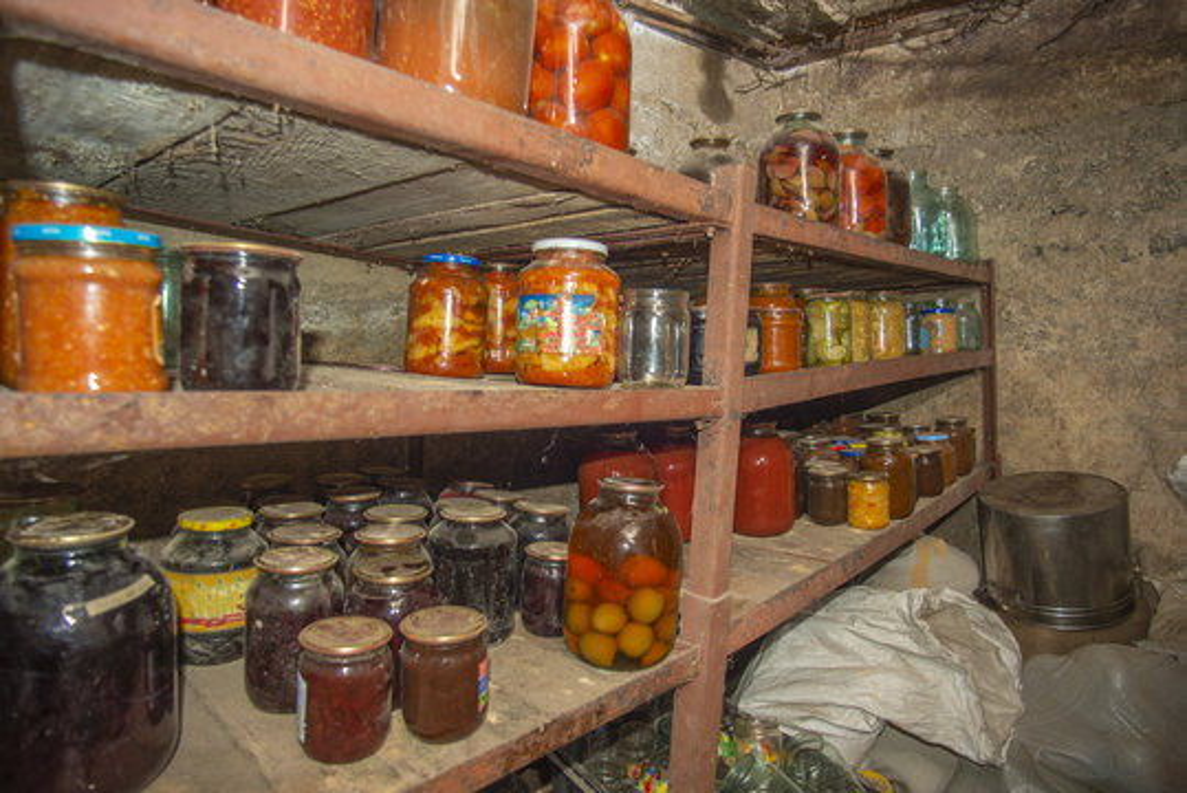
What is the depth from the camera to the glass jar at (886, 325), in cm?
210.7
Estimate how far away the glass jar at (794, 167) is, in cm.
174.7
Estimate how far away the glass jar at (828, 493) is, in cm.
189.0
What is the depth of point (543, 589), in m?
1.15
